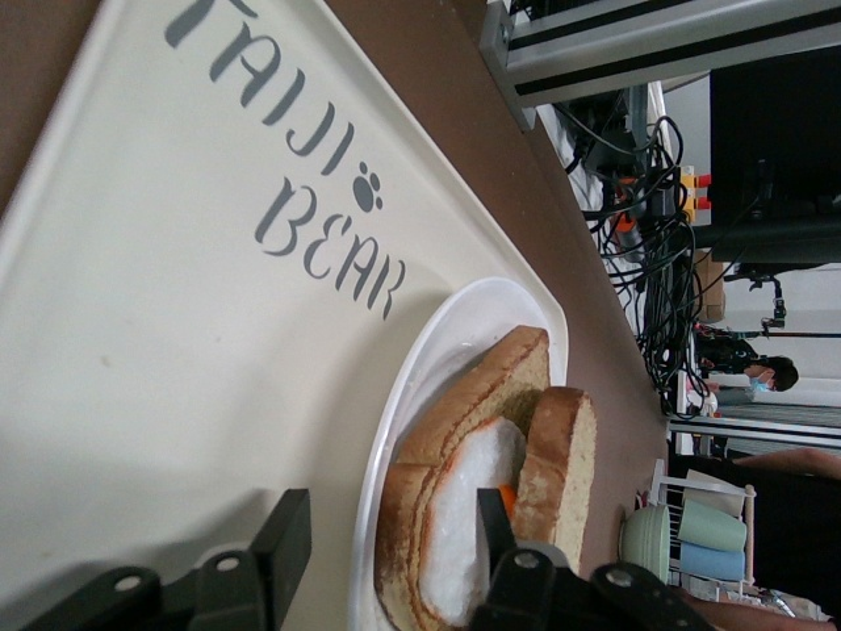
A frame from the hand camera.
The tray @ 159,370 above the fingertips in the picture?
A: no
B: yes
B

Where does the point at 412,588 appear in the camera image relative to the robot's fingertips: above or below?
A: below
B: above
A

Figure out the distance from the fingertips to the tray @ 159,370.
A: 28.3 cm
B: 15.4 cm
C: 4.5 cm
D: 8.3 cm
D

